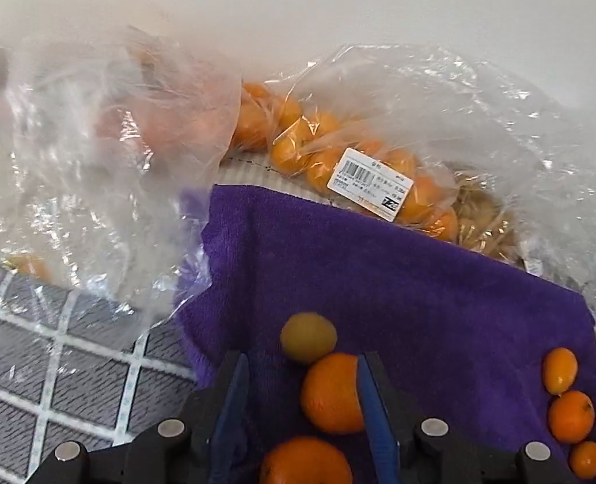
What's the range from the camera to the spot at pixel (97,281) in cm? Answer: The spot at pixel (97,281) sits about 16.2 cm away.
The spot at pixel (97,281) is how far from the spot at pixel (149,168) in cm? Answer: Close to 6.9 cm.
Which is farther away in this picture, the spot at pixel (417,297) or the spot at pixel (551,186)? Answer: The spot at pixel (551,186), I'd say.
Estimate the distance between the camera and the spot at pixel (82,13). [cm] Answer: The spot at pixel (82,13) sits about 25.4 cm away.
